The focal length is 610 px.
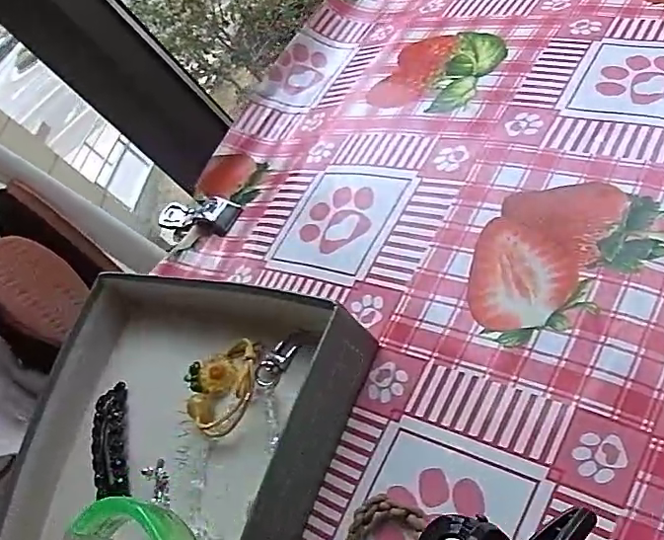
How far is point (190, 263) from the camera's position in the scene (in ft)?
1.31

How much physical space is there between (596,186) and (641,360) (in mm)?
92

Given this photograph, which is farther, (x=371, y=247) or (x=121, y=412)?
(x=121, y=412)

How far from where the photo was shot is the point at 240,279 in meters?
0.35

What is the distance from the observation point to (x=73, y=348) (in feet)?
1.22

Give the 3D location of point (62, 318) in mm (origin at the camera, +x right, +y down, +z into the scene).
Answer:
(-286, 32, 601)

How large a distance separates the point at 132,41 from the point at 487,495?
2.424ft

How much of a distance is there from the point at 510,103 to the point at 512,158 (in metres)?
0.05

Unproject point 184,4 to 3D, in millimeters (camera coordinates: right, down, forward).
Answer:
(-1367, -2349, 4852)

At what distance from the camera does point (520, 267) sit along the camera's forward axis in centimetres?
25.4

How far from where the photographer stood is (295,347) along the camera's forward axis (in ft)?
0.95

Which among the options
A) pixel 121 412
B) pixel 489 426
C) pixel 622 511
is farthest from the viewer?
pixel 121 412

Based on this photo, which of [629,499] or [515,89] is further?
[515,89]

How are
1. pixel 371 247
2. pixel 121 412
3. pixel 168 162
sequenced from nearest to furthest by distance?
1. pixel 371 247
2. pixel 121 412
3. pixel 168 162

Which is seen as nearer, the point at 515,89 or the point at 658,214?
the point at 658,214

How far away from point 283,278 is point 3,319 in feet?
1.25

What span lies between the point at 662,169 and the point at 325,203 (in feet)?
0.59

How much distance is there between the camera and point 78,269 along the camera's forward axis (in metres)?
0.70

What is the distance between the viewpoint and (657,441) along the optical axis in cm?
18.2

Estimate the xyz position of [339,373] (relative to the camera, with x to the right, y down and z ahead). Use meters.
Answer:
(0.003, 0.043, 0.251)

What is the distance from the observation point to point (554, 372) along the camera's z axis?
217 mm

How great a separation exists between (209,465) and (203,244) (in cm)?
16.6

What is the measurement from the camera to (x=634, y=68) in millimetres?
290
